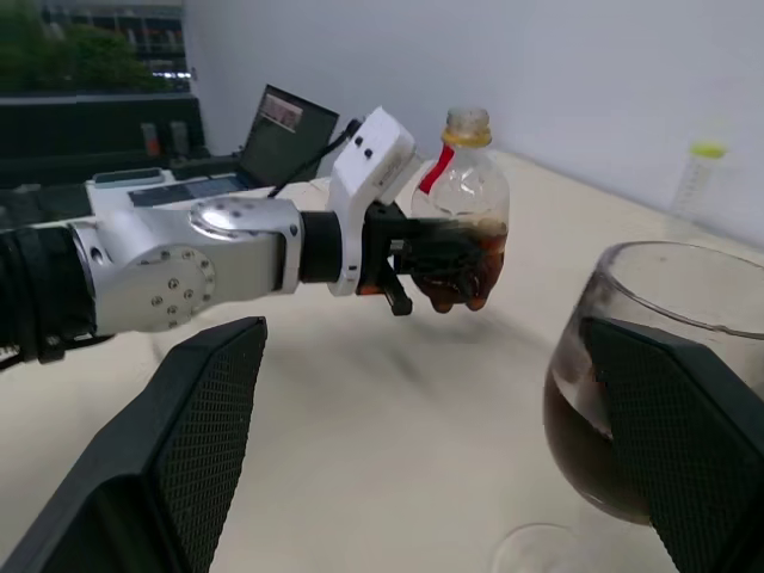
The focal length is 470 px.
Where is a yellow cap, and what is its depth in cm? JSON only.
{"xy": [712, 149], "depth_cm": 52.5}
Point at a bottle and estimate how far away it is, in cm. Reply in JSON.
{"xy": [466, 188], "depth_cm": 31.4}
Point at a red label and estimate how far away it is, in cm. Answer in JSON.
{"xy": [447, 154], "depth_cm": 31.3}
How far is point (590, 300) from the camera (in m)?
0.153
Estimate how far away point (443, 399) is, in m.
0.327
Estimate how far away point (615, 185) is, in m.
0.690
